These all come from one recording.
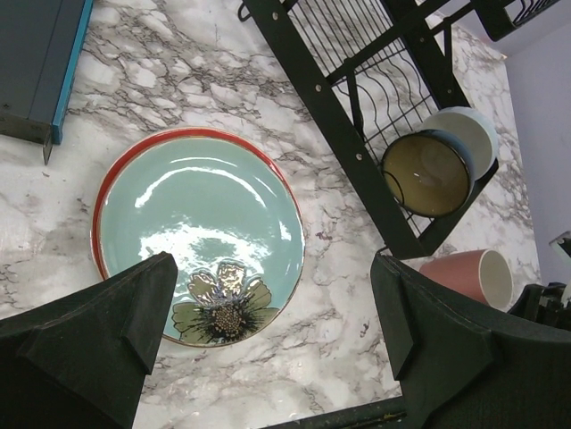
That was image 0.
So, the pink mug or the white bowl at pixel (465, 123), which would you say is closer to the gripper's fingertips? the pink mug
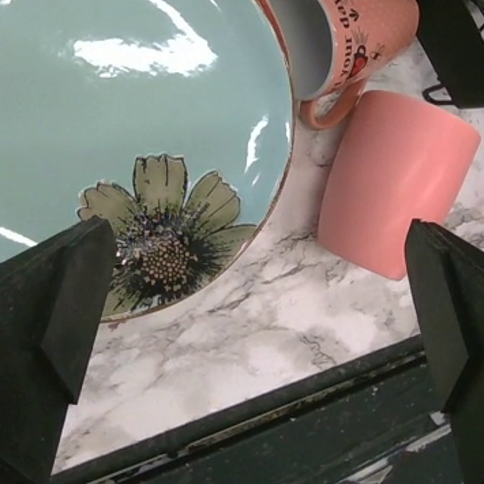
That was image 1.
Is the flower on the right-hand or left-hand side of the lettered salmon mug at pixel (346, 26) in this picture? left
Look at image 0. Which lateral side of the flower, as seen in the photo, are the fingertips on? right
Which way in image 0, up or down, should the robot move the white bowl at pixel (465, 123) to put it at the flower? down
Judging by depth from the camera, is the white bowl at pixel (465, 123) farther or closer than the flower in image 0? farther
